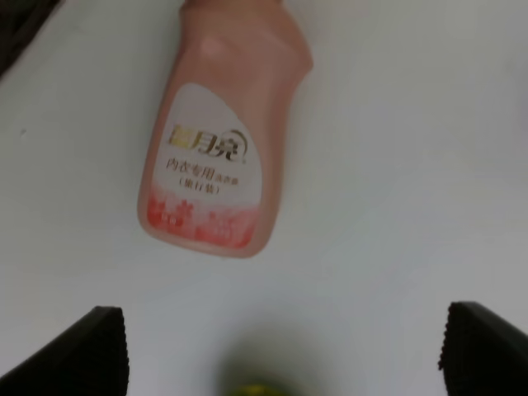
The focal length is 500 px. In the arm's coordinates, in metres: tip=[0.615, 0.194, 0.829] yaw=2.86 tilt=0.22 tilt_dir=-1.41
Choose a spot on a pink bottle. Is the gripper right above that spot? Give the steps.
Pink bottle: pixel (209, 193)
Spot straight below the gripper: (296, 233)
Offset right in the image ≈ -0.029 m
Offset up in the image ≈ 0.022 m
Image right, in the arm's axes = (cos(yaw), sin(yaw)) = (cos(2.86), sin(2.86)) = (-0.961, 0.278)
Image up, in the arm's axes = (-sin(yaw), cos(yaw)) = (-0.278, -0.961)
Move = offset right × image right + offset up × image up = -0.029 × (-0.961, 0.278) + 0.022 × (-0.278, -0.961) = (0.022, -0.029) m
Target = tip + move = (0.615, 0.194) + (0.022, -0.029) = (0.637, 0.165) m
Length of the move = √(0.022² + (-0.029)²) = 0.036 m
Lined up (within 0.02 m)? 0.036 ≥ 0.02, so no
